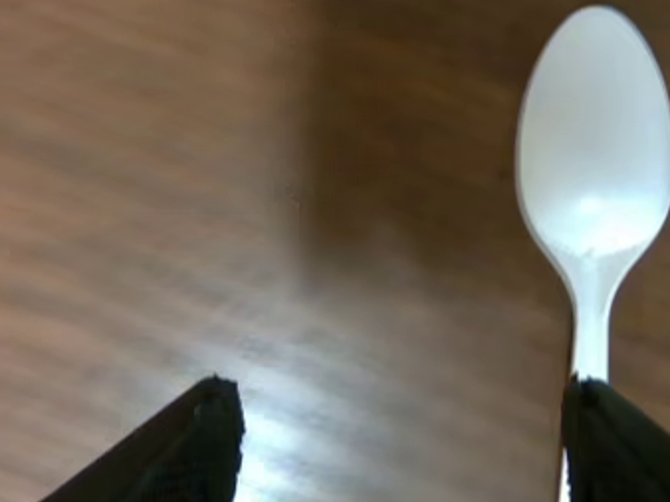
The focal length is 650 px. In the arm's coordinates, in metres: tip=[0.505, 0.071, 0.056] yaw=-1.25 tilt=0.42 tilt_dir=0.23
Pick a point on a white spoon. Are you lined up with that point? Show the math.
White spoon: at (595, 122)
Spot straight below the gripper: (380, 314)
Gap right in the image ≈ 0.050 m
Gap up in the image ≈ 0.047 m
Image right, in the arm's axes = (cos(yaw), sin(yaw)) = (cos(-1.25), sin(-1.25)) = (0.315, -0.949)
Image up, in the arm's axes = (-sin(yaw), cos(yaw)) = (0.949, 0.315)
Move = gap right · image right + gap up · image up = 0.050 · (0.315, -0.949) + 0.047 · (0.949, 0.315) = (0.060, -0.033) m
New position = tip + move = (0.505, 0.071) + (0.060, -0.033) = (0.565, 0.038) m
Length of the move = √(0.060² + (-0.033)²) = 0.068 m
Lined up (within 0.02 m)? 0.068 ≥ 0.02, so no
